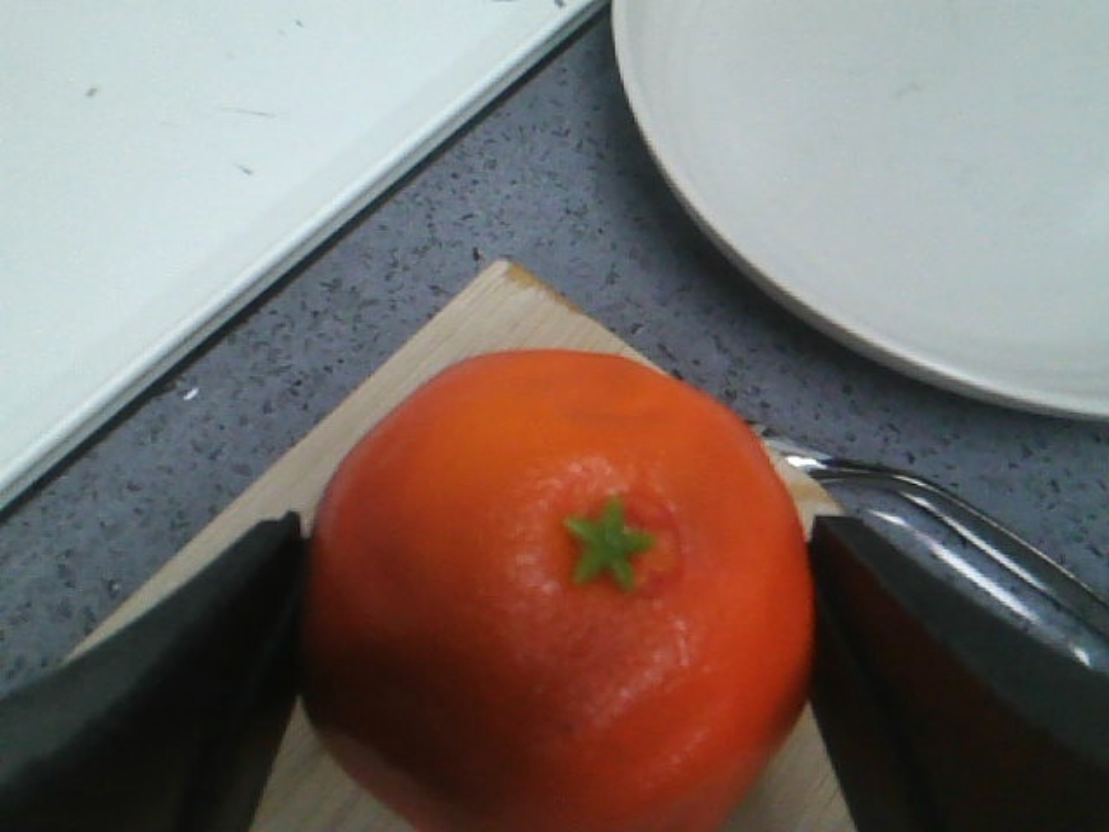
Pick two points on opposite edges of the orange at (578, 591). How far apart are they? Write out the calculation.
Physical span ≈ 6.0 cm
Edge pixels: (309, 591), (811, 591)
Apparent span = 811 - 309 = 502 px
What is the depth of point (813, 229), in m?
0.203
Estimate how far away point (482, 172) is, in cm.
21.0
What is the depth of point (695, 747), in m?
0.088
